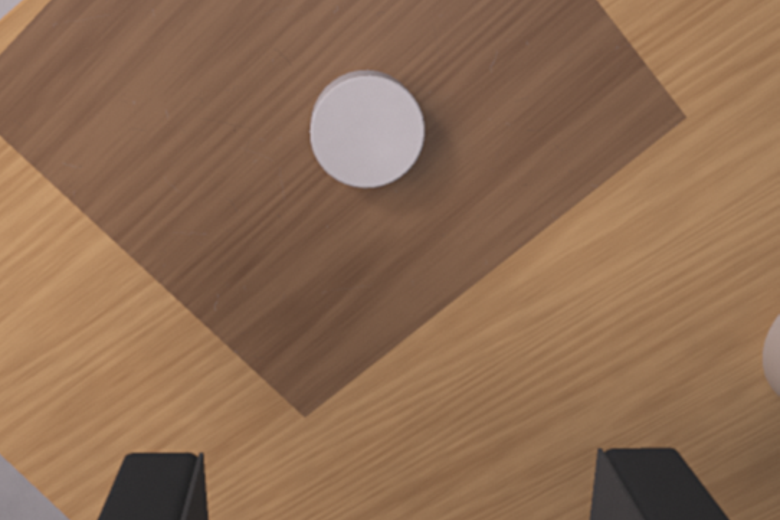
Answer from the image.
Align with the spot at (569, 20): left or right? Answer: Right.
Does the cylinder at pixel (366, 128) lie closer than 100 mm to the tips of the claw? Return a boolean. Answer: False
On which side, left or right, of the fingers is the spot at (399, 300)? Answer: Right.
